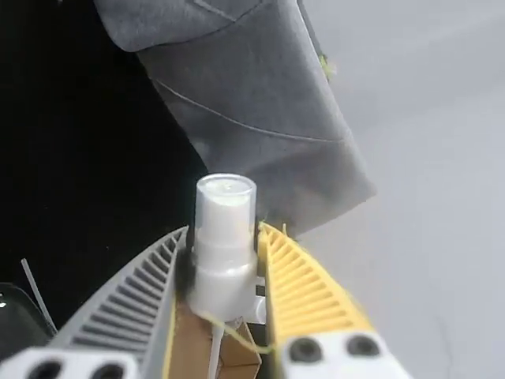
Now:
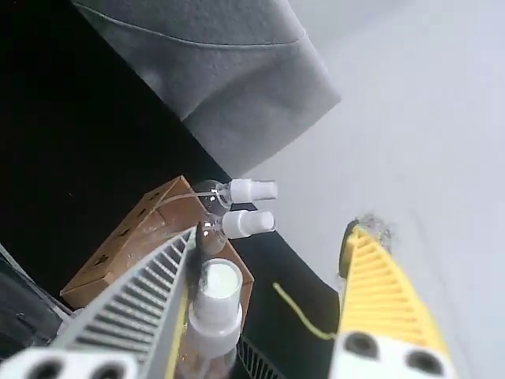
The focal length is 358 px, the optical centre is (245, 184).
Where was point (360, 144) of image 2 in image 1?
[393, 233]
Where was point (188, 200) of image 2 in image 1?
hidden
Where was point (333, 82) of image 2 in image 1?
[371, 177]
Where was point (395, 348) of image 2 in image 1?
on the gripper
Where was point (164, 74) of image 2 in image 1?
[214, 146]
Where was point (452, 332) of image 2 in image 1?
out of view
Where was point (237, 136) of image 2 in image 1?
[270, 210]
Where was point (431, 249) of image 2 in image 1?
[453, 361]
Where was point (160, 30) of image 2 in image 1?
[219, 110]
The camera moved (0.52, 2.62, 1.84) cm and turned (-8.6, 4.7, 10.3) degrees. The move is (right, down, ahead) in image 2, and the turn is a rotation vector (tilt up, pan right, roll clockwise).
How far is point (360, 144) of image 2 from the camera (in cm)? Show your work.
Same point in image 1: (393, 233)
Lens distortion: small
With the camera's turn undone = (393, 233) rotated by (8.6, -4.7, -10.3) degrees = (361, 155)
Disparity in y = 155 - 144 = 11 px
Pixels from centre = 155 - 184 = -29 px
Depth = (focal length * move down - pixels from centre * move ahead) / disparity = (358 * 2.62 - (-29) * 1.84) / 11 = (937.96 - (-53.36)) / 11 = 991.32 / 11 = 90.1 cm
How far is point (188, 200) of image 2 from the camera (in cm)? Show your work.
Same point in image 1: hidden, so can't triangulate
Estimated depth: about 35.2 cm
